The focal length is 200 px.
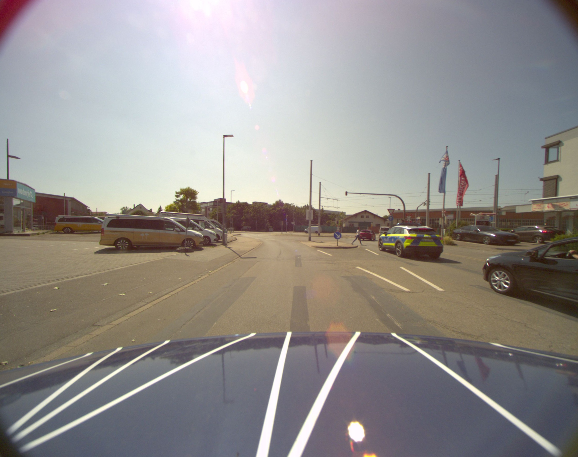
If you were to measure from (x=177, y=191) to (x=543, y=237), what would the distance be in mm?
70514

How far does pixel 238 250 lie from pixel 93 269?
7.82m

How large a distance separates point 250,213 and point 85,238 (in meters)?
57.6

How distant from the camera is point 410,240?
9.47 meters

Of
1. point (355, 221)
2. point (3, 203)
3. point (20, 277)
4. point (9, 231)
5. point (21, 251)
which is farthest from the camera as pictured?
point (355, 221)

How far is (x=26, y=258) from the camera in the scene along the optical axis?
8.50 meters

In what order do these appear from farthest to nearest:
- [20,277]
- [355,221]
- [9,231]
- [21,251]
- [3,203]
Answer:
[355,221] > [3,203] > [9,231] > [21,251] > [20,277]

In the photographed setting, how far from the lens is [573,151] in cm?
1930

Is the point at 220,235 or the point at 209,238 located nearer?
the point at 209,238

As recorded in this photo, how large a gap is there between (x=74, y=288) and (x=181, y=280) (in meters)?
2.43

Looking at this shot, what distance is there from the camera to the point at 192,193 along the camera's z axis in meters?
62.2

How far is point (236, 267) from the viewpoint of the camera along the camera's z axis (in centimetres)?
903

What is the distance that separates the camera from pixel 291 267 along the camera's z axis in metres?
8.63

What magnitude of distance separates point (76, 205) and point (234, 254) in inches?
2522

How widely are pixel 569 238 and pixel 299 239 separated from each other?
2169 centimetres

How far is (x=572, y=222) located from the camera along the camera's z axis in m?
21.4

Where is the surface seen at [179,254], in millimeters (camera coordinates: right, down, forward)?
(-6012, 1306, 11015)

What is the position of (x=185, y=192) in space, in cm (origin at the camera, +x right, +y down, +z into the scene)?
(-3086, -1122, 5980)

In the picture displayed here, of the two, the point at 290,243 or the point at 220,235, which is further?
the point at 290,243

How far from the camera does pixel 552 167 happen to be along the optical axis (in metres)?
21.0

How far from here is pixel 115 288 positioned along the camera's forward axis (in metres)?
5.39

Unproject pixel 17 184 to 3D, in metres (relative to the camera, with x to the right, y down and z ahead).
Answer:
(-22.72, -3.88, 16.92)
